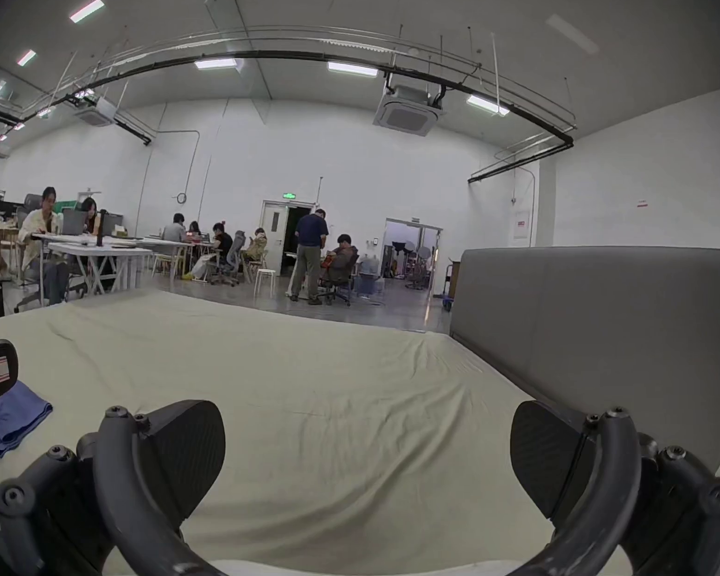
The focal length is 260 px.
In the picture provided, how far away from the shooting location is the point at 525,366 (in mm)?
788

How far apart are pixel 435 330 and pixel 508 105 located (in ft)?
12.717

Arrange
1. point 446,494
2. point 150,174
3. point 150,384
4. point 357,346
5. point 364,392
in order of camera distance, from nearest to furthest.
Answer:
point 446,494 < point 150,384 < point 364,392 < point 357,346 < point 150,174

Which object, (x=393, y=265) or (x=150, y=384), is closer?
(x=150, y=384)

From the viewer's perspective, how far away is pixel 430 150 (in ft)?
23.059

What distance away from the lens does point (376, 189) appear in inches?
278.10

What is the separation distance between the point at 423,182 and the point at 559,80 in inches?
186.46

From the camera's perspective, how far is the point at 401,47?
12.284 feet

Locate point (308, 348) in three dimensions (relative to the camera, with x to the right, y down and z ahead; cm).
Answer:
(-20.1, 23.3, 99.2)

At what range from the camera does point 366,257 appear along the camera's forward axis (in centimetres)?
720.1

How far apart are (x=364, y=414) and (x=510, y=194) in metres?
9.038

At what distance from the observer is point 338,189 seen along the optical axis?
274.13 inches

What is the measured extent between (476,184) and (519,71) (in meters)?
3.970

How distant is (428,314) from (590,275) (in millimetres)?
4546

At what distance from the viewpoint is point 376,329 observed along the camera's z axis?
1.411 m

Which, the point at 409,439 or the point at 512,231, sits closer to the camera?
the point at 409,439

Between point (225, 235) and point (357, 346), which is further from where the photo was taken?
point (225, 235)

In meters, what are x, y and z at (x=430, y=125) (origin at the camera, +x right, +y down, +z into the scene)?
(1.197, -2.749, 3.803)

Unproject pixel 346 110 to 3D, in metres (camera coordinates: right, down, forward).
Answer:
(-0.429, -5.250, 6.633)

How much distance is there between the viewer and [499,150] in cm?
711.4

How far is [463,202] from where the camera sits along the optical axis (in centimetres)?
732.8

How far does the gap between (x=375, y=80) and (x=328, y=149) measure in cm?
236.6

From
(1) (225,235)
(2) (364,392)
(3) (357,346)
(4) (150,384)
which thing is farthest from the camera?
(1) (225,235)
